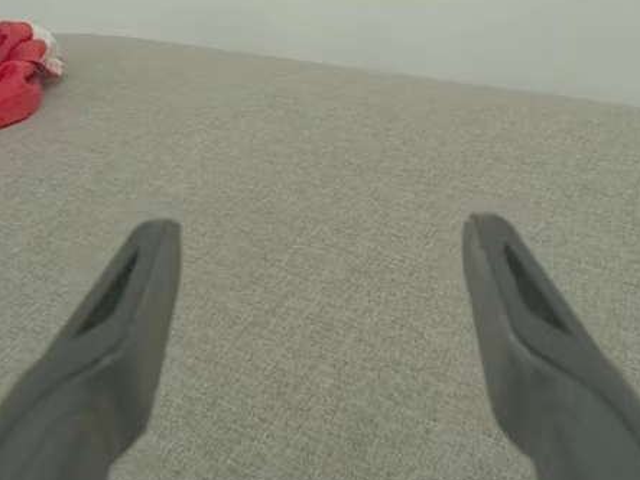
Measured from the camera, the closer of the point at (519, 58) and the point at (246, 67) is the point at (246, 67).
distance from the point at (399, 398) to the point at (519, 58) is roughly 43.4 centimetres
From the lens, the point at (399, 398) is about 21.9 centimetres away.
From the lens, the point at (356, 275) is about 26.7 centimetres away.
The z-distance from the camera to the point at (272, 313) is 25.5 centimetres.
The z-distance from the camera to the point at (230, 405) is 22.6 centimetres.
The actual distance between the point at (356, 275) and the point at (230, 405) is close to 7.1 centimetres.
